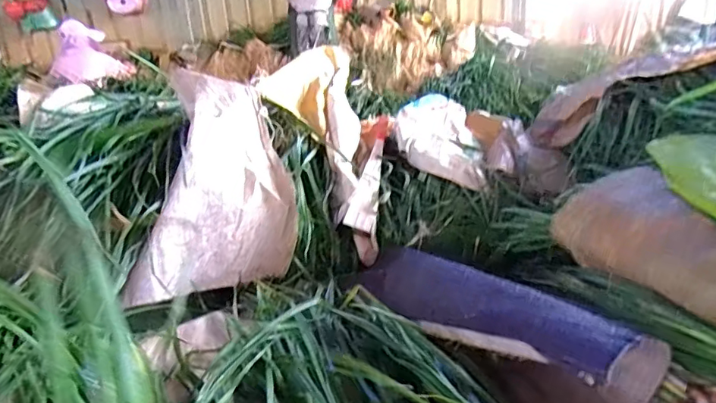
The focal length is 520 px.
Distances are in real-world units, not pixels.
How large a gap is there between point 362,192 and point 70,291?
2.331 ft

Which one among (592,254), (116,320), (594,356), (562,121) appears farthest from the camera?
(562,121)

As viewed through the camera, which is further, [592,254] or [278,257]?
[278,257]

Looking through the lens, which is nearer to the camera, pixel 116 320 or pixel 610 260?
pixel 116 320

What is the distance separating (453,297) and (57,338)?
0.452 meters

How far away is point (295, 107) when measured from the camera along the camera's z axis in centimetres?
121.3

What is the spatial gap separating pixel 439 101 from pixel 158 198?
74.6 centimetres

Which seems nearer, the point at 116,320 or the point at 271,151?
the point at 116,320

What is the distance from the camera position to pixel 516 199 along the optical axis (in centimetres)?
102.0

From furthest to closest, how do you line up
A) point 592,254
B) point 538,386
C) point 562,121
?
1. point 562,121
2. point 592,254
3. point 538,386

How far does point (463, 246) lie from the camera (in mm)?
952

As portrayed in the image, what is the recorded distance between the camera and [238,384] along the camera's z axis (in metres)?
0.576

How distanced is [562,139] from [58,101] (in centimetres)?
116.7

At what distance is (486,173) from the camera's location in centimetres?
106.7

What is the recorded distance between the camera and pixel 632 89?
40.25 inches

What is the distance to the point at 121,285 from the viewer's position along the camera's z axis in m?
0.875

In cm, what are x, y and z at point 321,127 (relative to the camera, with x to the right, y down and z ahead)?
(-8.2, -16.8, 118.9)

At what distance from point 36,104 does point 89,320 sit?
1033 millimetres

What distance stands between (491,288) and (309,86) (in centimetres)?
79.0

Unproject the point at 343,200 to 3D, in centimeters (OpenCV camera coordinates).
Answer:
(-2.9, -0.2, 102.7)

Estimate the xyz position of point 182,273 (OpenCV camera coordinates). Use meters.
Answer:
(-0.310, 0.128, 0.926)

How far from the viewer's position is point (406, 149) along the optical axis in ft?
3.620

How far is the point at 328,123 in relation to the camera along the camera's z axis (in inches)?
47.30
